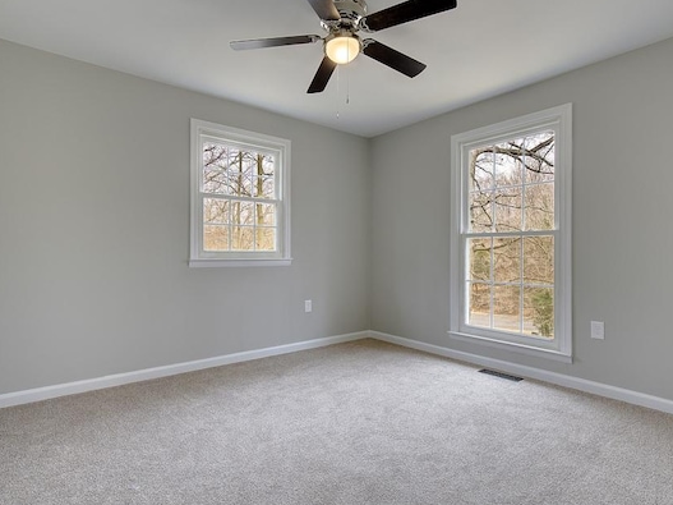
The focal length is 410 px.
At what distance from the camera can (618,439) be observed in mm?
2376

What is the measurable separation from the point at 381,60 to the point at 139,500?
258 cm

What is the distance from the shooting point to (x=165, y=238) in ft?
10.9

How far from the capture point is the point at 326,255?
454cm

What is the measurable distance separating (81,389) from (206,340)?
103 centimetres

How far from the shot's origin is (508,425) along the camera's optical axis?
2.52 meters

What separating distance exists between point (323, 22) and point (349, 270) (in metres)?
2.98

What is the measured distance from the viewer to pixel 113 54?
2791 mm

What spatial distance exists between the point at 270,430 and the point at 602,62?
3434mm

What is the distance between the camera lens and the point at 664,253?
283 cm

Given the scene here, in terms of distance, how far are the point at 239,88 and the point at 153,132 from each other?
2.66 ft

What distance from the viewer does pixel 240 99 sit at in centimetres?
368

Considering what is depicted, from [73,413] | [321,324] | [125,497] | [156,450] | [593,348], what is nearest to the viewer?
[125,497]

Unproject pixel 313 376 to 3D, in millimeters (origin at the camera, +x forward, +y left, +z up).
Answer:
(3390, 199, -1035)

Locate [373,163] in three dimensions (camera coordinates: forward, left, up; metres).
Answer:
(4.93, -0.43, 1.08)

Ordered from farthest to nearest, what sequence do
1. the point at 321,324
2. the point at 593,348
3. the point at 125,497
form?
1. the point at 321,324
2. the point at 593,348
3. the point at 125,497

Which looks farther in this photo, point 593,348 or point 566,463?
point 593,348

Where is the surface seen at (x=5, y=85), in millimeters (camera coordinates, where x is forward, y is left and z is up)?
(2571, 2218, 1121)

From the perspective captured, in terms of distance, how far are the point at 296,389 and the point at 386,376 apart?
2.63ft

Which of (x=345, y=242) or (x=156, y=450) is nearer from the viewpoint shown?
(x=156, y=450)

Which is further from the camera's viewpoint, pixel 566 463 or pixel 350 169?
pixel 350 169

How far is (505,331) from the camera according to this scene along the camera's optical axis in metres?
3.75

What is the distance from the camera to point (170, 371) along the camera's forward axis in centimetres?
334
